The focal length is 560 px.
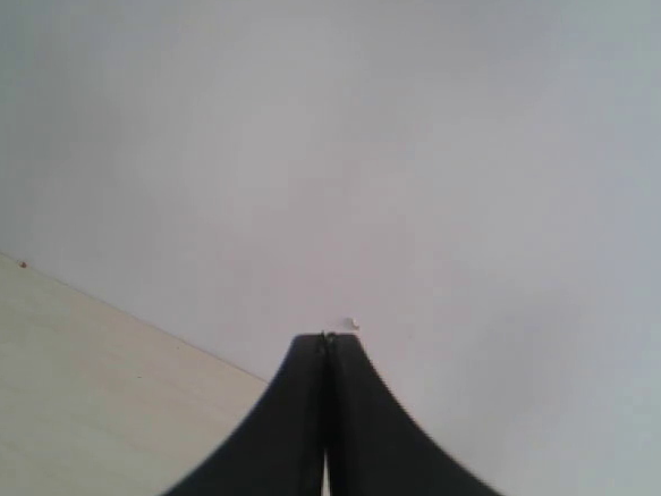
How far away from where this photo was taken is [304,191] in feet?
2.06

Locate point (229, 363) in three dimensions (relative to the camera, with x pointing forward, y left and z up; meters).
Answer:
(0.716, 0.129, -0.147)

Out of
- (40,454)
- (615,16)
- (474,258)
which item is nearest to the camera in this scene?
(40,454)

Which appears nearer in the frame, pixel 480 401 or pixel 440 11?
pixel 440 11

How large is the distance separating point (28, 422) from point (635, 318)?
628 mm

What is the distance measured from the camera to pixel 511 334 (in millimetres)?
671

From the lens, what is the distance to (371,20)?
22.04 inches

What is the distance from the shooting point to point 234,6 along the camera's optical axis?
0.56 m

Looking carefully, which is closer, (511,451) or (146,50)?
(146,50)

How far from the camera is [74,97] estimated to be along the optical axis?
1.996 ft

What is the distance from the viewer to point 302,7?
56.0 cm

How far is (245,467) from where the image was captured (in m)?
0.07

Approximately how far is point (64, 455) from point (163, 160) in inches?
12.40

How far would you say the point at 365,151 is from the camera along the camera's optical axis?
60.6cm

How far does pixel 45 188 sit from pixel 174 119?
7.03 inches

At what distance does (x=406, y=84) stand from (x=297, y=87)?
11.5cm

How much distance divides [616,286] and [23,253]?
2.282ft

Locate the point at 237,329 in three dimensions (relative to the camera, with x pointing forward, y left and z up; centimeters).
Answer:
(69.6, 11.5, -10.1)

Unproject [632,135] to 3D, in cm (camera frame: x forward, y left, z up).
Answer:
(58.1, -31.1, 11.6)

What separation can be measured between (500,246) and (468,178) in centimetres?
8.8

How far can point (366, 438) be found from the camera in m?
0.08

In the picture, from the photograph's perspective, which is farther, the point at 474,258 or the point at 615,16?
the point at 474,258

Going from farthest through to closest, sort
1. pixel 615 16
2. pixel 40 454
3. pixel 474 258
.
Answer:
1. pixel 474 258
2. pixel 615 16
3. pixel 40 454
